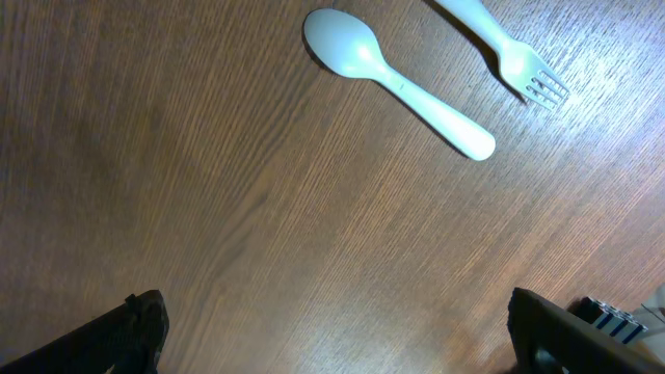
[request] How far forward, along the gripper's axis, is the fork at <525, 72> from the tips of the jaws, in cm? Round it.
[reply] Close to 17 centimeters.
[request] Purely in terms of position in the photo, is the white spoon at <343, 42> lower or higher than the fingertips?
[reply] In the photo, the white spoon at <343, 42> appears higher than the fingertips.
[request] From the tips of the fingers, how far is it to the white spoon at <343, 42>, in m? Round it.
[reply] The fingertips are 0.17 meters from the white spoon at <343, 42>.
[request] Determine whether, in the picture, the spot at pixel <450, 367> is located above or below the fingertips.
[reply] In the picture, the spot at pixel <450, 367> is below the fingertips.
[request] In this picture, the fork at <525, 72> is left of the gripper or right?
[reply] Right!
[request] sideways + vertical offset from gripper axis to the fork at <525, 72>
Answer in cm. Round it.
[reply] In the gripper's own frame, pointing the fingers straight at the fork at <525, 72> calls for a shift of 13 centimeters right and 5 centimeters up.
